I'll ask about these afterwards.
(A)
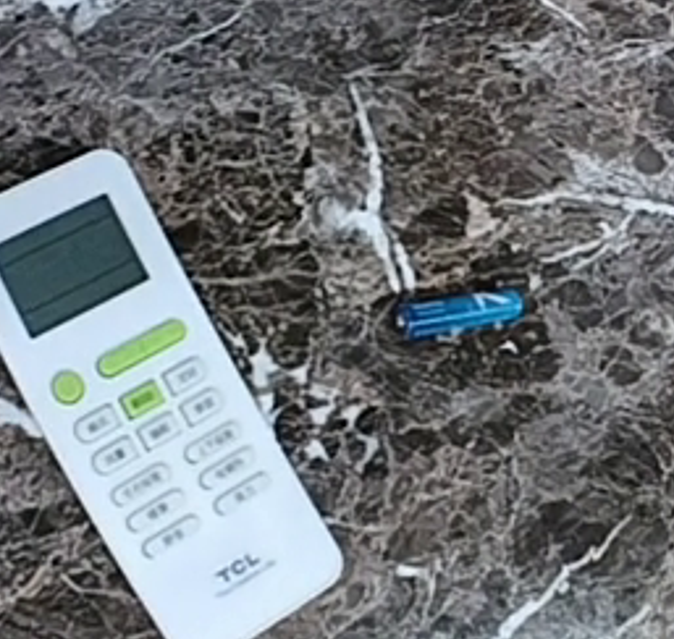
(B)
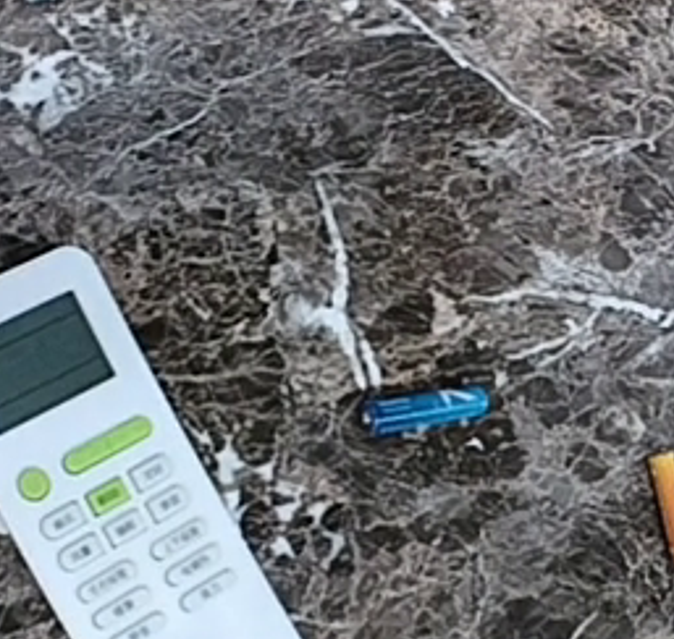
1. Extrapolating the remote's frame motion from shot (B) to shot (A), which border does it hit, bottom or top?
top
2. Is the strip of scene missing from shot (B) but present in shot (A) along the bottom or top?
bottom
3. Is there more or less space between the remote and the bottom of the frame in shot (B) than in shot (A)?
less
